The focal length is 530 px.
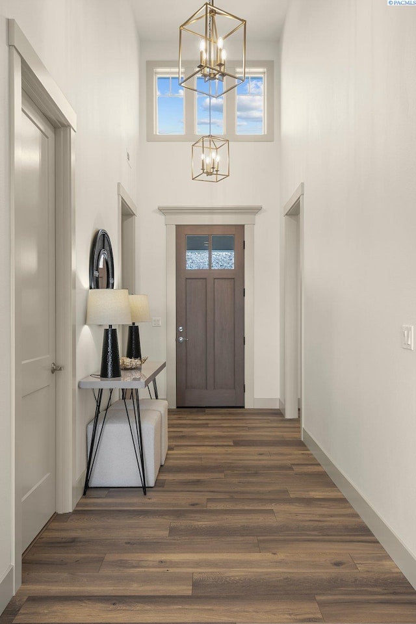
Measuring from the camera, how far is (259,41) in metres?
6.63

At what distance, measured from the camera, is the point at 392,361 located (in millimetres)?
2658

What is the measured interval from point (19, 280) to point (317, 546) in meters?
1.98

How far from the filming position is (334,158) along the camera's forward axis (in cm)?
381

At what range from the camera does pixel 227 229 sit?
22.0 ft

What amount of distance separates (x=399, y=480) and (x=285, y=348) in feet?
11.8

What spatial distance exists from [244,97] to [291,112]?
1.30 metres

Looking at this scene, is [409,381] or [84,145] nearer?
[409,381]

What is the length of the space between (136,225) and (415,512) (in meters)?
4.73

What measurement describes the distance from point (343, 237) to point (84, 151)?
6.09 ft

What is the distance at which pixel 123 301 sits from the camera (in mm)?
3604

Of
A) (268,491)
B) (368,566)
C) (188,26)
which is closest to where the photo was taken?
(368,566)

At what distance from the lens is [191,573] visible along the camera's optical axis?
246 centimetres

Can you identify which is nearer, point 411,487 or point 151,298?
point 411,487

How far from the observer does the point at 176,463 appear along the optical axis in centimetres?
426

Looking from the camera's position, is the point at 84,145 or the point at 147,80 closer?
the point at 84,145

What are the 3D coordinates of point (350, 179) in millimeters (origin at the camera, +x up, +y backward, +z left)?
(848, -3412, -910)

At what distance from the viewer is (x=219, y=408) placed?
6.65m

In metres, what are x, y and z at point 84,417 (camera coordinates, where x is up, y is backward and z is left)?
(-0.71, -3.60, 0.84)

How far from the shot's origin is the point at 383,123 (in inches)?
109

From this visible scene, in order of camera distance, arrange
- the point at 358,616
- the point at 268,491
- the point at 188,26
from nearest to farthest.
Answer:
the point at 358,616 < the point at 268,491 < the point at 188,26

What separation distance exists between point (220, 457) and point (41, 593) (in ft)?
7.56

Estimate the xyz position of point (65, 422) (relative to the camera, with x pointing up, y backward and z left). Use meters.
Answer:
(-0.67, -3.23, 0.87)
